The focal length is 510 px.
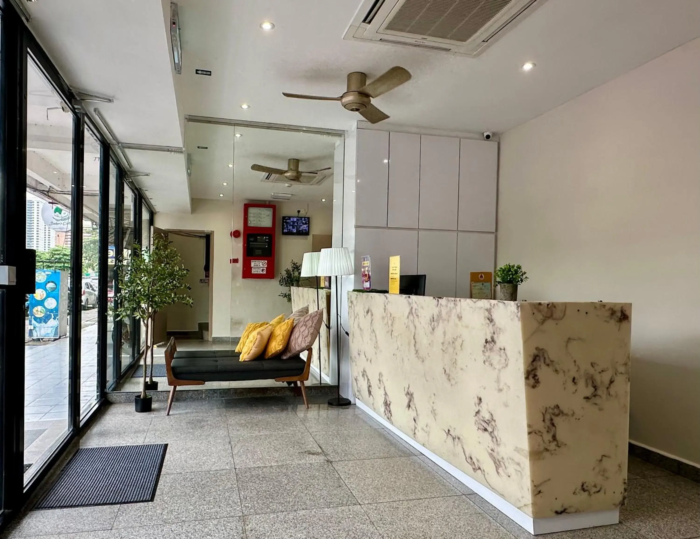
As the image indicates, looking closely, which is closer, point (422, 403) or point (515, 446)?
point (515, 446)

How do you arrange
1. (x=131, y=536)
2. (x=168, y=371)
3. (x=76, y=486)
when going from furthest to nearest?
(x=168, y=371) → (x=76, y=486) → (x=131, y=536)

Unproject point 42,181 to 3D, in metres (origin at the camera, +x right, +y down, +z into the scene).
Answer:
(-1.81, -0.52, 3.01)

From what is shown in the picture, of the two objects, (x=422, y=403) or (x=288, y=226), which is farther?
(x=288, y=226)

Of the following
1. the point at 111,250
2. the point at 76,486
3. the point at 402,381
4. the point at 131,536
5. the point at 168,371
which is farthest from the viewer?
the point at 111,250

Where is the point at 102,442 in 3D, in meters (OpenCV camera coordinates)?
(-1.83, 1.28, 3.78)

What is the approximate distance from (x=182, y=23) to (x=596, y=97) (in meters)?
3.25

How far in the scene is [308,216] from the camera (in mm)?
5582

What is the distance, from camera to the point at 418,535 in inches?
98.6

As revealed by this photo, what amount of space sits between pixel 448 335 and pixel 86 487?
2292 millimetres

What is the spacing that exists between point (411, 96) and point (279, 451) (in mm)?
3106

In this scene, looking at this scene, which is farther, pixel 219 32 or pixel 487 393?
pixel 219 32

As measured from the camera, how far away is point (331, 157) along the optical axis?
556cm

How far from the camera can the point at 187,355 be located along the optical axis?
5211mm

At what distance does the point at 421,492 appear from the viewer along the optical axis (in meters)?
3.02

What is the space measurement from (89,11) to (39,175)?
100cm

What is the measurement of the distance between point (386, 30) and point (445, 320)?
1.85 m

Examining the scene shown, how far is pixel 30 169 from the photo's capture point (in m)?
2.80

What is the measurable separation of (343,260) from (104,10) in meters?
2.91

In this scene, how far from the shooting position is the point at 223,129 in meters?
5.20

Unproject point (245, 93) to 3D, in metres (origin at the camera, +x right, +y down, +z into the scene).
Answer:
(-0.91, -1.52, 4.42)

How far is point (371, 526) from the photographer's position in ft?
8.50

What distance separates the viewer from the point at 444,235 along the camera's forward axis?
5430mm
